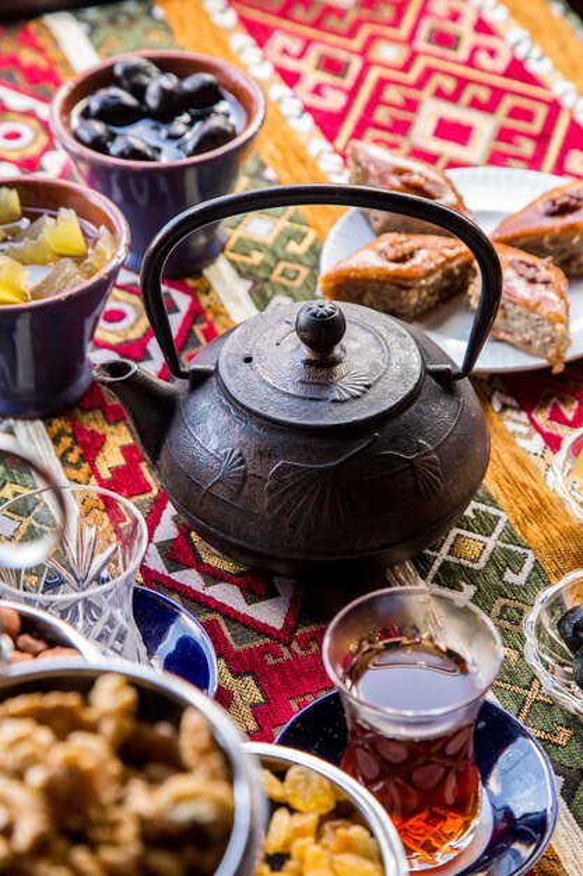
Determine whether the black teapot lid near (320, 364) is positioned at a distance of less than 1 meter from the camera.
yes
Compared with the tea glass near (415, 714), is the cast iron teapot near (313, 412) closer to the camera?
no
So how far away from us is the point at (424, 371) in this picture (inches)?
31.6 inches
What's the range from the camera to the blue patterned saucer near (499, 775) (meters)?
0.722 meters
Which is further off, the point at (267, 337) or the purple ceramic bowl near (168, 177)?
the purple ceramic bowl near (168, 177)
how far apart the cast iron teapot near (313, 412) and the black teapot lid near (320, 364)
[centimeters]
2.3 centimeters
